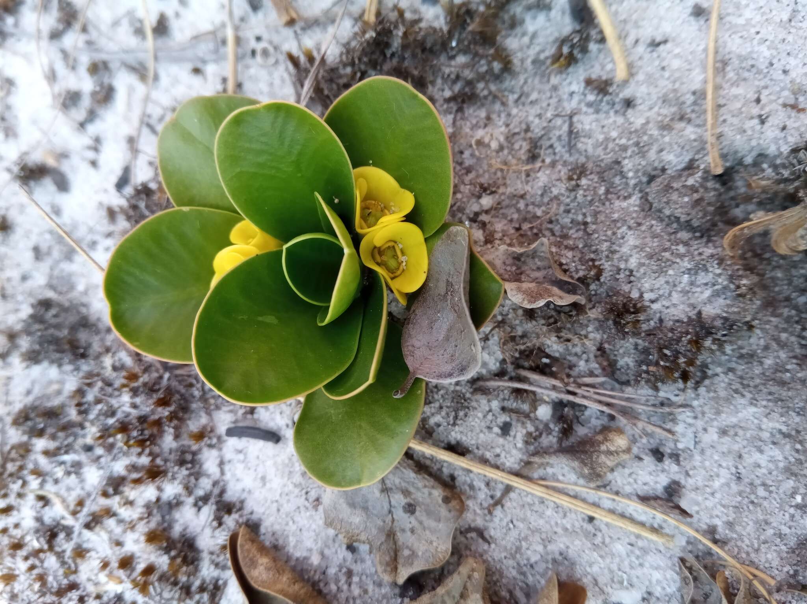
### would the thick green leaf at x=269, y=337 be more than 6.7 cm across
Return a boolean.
false

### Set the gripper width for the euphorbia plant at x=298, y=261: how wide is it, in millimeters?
Probably around 69 mm.

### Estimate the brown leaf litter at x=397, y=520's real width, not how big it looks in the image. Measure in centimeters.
Best guess: 2.9 cm.

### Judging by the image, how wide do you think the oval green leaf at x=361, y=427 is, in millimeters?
My estimate is 27 mm.

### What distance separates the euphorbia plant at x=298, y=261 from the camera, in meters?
The euphorbia plant at x=298, y=261 sits about 0.101 m away.

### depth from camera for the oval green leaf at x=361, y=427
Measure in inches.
Estimated at 4.3 in.

